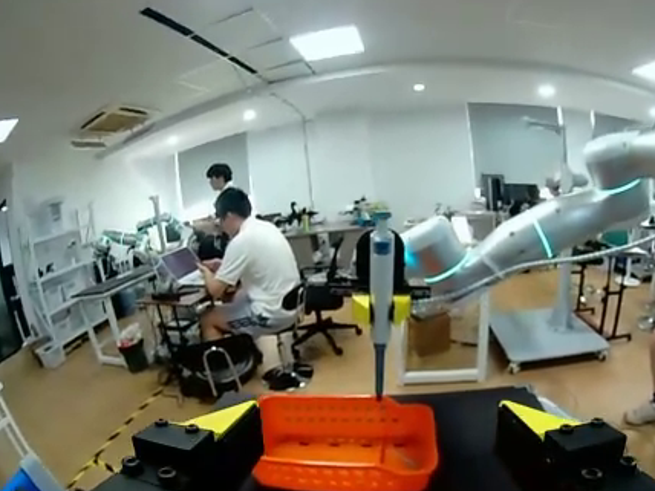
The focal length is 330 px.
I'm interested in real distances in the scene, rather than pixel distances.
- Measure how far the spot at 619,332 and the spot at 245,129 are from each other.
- 582 cm.
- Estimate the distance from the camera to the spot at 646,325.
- 171 cm.
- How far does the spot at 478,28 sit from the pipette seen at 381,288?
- 304 cm.
